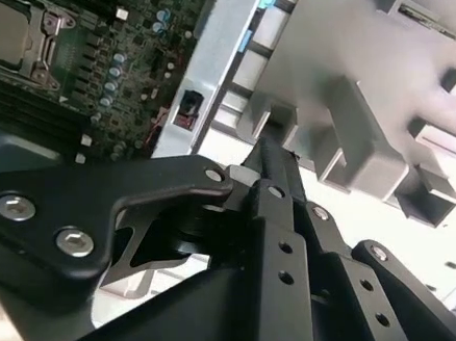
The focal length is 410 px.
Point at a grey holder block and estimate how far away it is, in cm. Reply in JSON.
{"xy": [430, 203], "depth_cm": 39.0}
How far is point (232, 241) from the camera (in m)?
0.116
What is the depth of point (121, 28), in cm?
31.8
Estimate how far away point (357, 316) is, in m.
0.084
